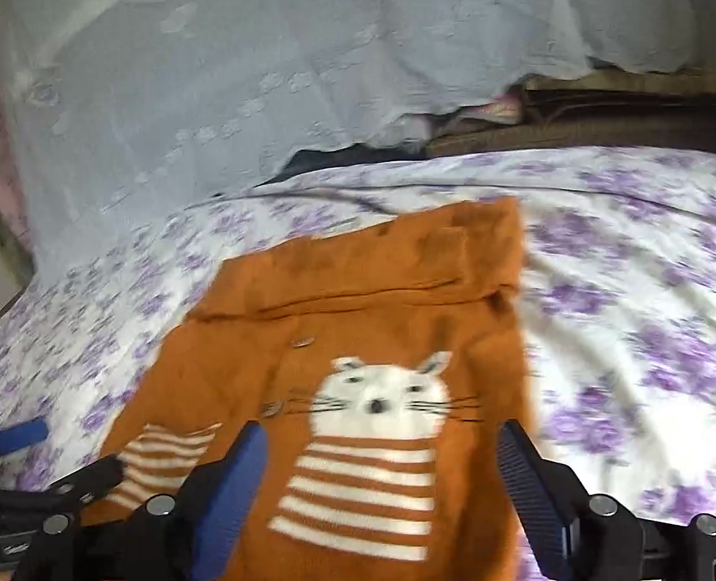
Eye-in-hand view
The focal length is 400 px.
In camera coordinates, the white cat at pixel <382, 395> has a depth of 20.8 centimeters.
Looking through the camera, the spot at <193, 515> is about 7.0 centimeters away.
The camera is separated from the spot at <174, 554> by 5.9 centimeters.
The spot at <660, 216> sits 27.1 centimeters from the camera.
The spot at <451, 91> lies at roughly 58.5 centimeters from the camera.
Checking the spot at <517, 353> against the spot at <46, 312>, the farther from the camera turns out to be the spot at <46, 312>.
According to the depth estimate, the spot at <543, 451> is 15.9 centimeters from the camera.
